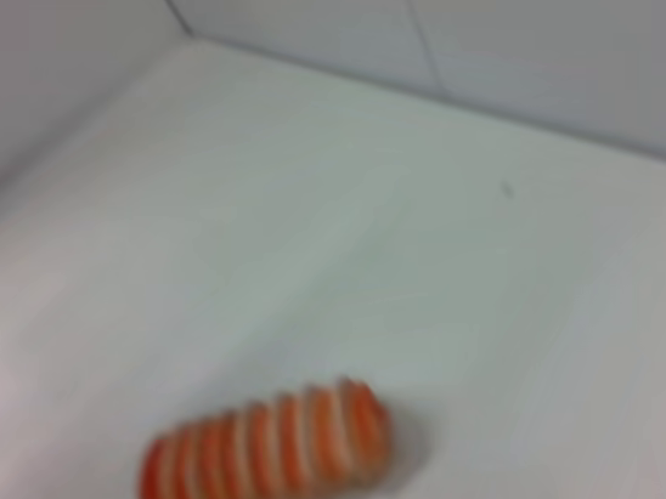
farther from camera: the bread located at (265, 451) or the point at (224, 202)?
point at (224, 202)
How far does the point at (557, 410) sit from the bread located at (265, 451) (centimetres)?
14.1
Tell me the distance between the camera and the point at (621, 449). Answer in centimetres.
32.8
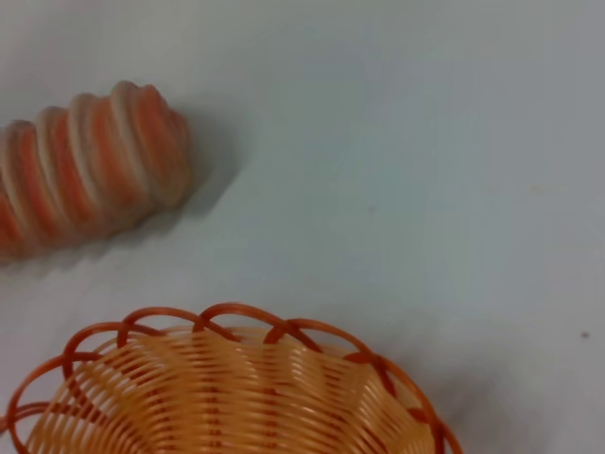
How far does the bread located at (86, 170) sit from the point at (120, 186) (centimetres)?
1.4
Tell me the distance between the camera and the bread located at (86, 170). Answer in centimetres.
23.3
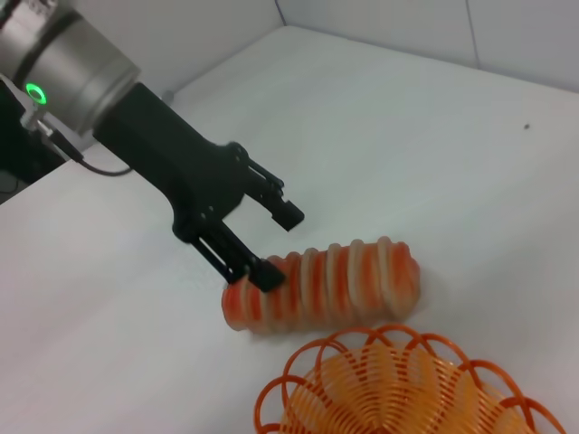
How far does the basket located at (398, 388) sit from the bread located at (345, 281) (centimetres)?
7.4
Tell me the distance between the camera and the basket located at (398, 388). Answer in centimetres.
30.9
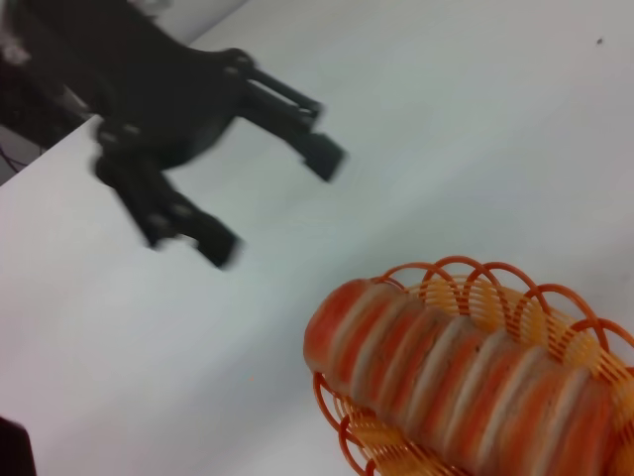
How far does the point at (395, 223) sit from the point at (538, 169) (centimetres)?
9.8
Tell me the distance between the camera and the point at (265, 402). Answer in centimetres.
36.5
